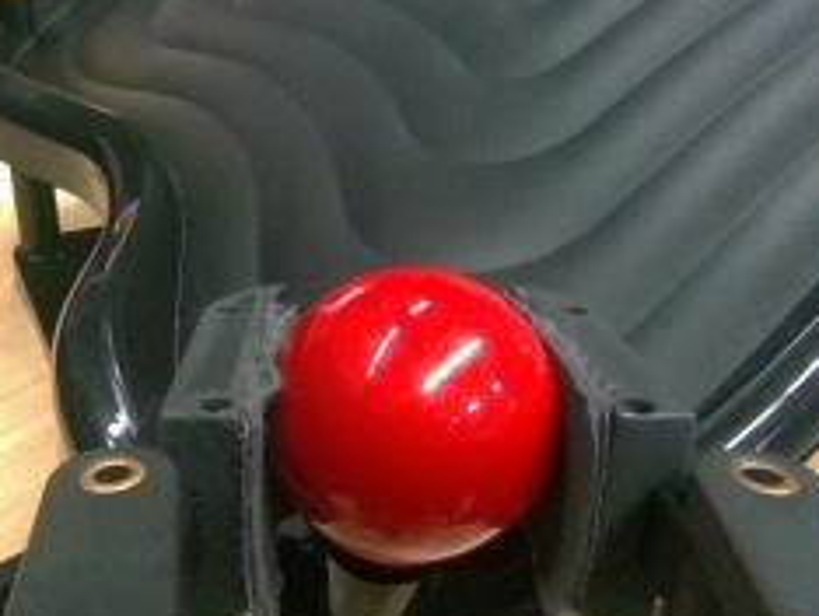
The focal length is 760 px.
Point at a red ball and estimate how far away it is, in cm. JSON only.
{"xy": [418, 400], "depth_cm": 7.8}
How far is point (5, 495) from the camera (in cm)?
23.8
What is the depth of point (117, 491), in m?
0.07
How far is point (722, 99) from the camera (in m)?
0.17
